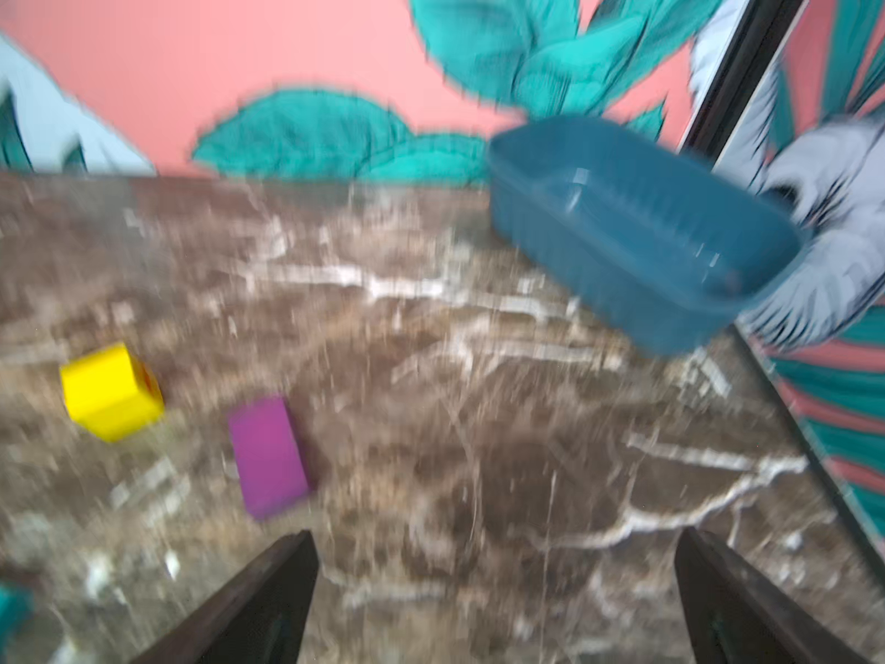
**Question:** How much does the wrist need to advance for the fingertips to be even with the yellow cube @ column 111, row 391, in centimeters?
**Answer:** 10.1 cm

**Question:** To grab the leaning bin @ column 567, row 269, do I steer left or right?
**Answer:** right

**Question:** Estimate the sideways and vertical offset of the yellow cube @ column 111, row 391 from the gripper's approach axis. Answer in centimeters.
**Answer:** 20.2 cm to the left, then 2.2 cm down

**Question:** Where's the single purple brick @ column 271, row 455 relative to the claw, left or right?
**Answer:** left

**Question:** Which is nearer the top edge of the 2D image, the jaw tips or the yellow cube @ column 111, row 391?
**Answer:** the yellow cube @ column 111, row 391

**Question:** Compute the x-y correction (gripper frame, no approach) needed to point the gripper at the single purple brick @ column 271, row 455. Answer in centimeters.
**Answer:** 11.9 cm to the left, then 5.3 cm down

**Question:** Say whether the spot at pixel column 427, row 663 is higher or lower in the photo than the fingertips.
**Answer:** lower

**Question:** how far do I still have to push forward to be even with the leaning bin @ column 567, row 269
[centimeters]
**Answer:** 22.6 cm

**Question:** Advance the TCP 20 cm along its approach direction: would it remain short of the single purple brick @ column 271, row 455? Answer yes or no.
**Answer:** no

